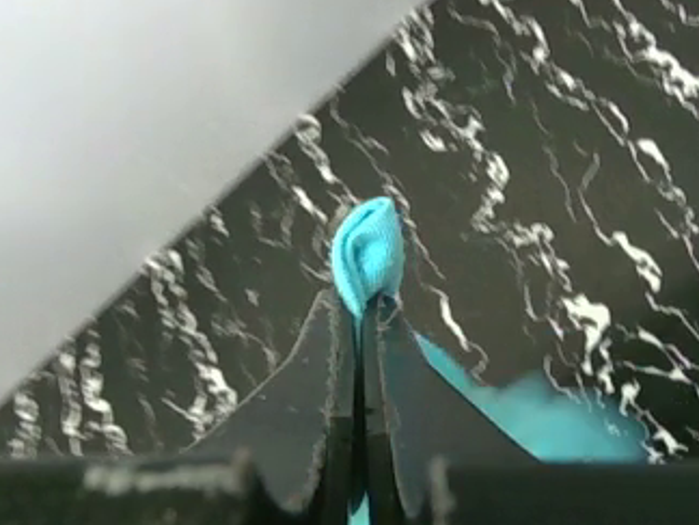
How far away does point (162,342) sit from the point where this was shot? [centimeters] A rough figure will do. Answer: 86 centimeters
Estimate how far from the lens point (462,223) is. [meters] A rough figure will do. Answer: 0.69 meters
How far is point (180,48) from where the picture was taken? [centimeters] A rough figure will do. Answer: 73 centimeters
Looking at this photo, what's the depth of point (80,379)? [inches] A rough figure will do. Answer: 36 inches
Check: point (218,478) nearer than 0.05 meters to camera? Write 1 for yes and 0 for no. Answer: 1
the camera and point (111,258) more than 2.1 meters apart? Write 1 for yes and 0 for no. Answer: 0
